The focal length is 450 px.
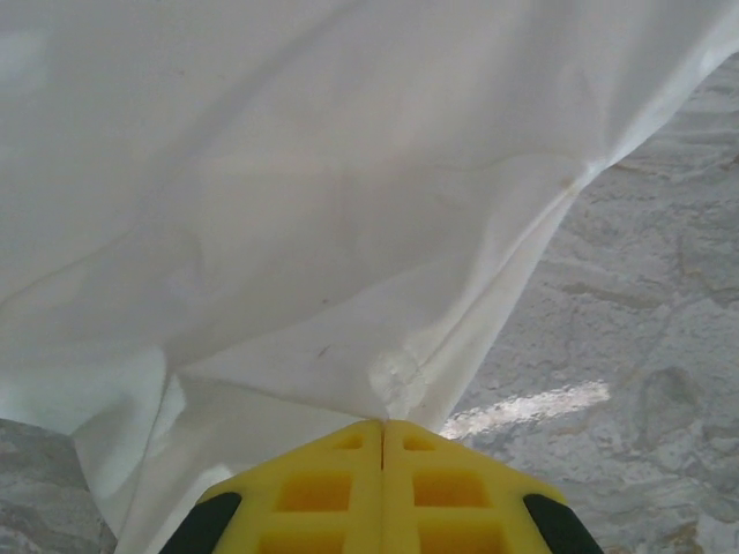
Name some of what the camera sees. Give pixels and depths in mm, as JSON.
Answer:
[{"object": "white cloth", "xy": [288, 173], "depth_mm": 174}]

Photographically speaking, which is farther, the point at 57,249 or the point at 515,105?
the point at 515,105

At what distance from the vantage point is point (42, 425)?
15.7 centimetres

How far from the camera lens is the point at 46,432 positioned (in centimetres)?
16.0

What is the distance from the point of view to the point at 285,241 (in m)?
0.17

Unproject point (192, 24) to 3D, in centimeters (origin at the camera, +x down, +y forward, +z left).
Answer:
(-9.5, 16.8, 6.9)

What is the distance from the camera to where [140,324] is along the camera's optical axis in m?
0.16

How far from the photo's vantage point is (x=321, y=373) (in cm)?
16.7

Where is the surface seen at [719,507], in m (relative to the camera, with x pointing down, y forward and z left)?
(0.102, 0.199, -0.153)

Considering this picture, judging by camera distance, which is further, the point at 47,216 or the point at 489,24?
the point at 489,24

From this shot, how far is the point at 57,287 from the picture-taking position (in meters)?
0.16

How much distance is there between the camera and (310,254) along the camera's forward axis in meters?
0.18

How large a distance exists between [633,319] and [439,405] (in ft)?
0.30

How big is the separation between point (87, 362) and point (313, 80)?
13.3 centimetres

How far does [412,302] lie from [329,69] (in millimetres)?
96

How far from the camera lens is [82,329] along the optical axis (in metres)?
0.16

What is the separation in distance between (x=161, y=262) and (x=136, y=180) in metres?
0.03
